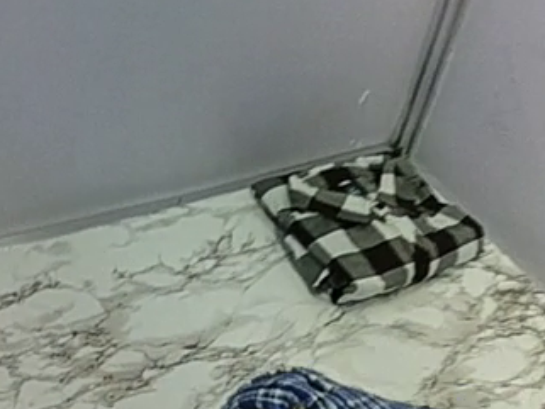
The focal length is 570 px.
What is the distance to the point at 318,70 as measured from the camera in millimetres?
717

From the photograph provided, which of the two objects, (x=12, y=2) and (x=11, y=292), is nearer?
(x=12, y=2)

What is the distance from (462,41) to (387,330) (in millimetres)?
433

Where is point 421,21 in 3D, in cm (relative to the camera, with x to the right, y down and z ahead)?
(21.3, -25.7, 76.2)

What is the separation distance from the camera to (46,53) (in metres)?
0.50

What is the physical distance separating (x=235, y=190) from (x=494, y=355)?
37.9cm

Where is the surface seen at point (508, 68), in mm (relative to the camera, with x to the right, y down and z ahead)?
(322, -180, 719)

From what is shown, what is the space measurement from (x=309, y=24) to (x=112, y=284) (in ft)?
1.23

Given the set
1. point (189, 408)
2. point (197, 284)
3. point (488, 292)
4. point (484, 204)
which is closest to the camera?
point (189, 408)

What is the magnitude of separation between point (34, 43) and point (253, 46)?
25.2cm

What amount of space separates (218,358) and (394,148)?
1.657 feet

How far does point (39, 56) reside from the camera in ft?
1.65

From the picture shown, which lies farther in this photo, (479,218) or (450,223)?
(479,218)

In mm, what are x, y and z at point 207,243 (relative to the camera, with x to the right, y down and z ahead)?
(-74, 45, 661)

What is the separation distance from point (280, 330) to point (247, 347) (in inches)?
1.69

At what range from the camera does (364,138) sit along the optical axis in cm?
86.7

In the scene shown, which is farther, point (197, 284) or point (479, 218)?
point (479, 218)

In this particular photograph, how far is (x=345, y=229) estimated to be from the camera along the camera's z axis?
0.64 metres

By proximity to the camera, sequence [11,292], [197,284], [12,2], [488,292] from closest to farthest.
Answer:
[12,2] → [11,292] → [197,284] → [488,292]

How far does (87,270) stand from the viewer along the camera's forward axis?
0.59m

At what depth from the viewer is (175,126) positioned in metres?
0.65

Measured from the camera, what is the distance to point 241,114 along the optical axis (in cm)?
69.6

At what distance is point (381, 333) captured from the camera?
0.60 m
